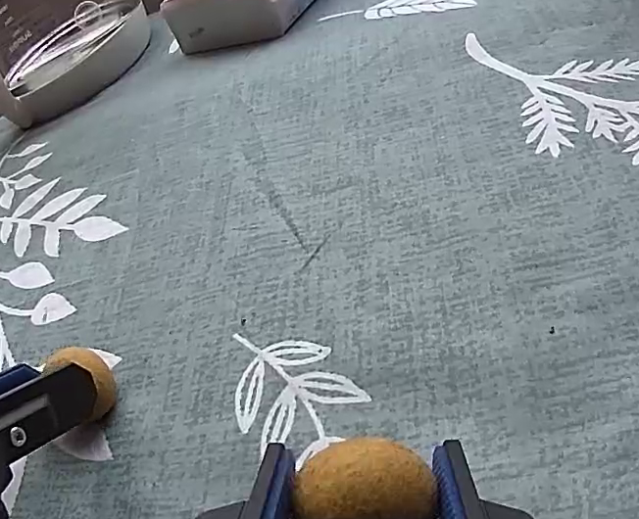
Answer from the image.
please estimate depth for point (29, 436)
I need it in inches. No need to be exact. About 6 in.
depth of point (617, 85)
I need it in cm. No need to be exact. Somewhere near 22 cm.
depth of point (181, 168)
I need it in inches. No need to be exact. It's 11 in away.
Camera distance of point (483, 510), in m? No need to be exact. Depth: 0.09 m.
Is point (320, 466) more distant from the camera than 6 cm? Yes.
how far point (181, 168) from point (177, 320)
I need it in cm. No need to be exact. approx 10 cm
